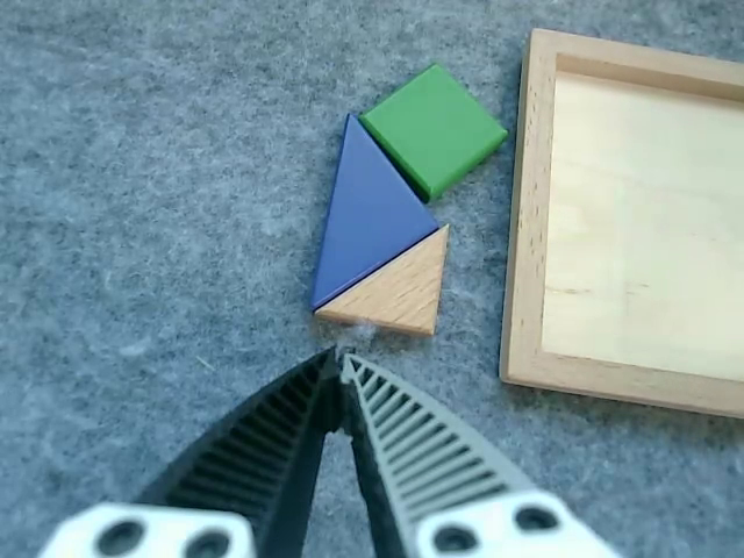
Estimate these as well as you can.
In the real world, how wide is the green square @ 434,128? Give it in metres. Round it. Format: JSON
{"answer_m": 0.03}

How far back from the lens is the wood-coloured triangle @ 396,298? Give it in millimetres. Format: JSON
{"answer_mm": 145}

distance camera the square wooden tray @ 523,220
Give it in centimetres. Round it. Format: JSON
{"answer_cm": 16}

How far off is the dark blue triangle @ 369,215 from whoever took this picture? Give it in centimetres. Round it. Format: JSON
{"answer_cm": 15}

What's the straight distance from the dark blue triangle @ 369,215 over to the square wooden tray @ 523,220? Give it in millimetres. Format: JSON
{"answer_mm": 48}

